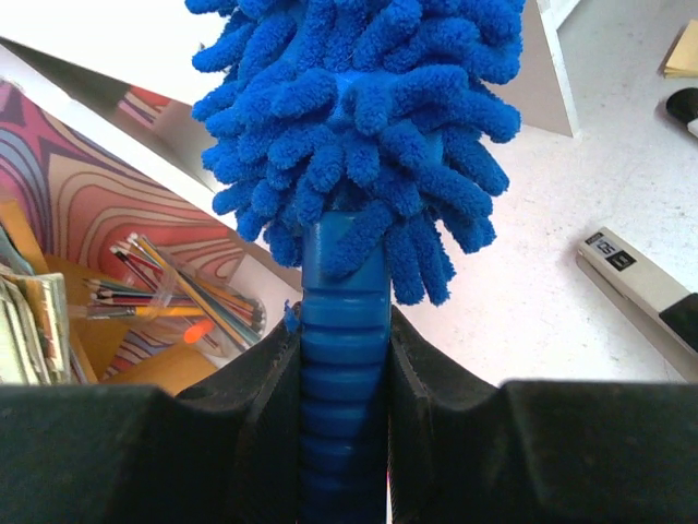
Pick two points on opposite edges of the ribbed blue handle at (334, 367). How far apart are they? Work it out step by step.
True span ≈ 2.1 cm
Edges: (303, 367), (384, 368)
Span in the image = √((384 - 303)² + (368 - 367)²) = 81 px
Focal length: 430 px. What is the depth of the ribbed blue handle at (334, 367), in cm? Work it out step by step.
Distance from the camera = focal length · true span / span in the image = 430 · 2.1 / 81 = 11.1 cm
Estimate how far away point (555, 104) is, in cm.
37.8
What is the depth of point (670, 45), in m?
0.387
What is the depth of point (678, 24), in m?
0.391
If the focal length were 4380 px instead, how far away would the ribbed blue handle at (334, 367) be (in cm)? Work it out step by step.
Distance from the camera = focal length · true span / span in the image = 4380 · 2.1 / 81 = 113.6 cm
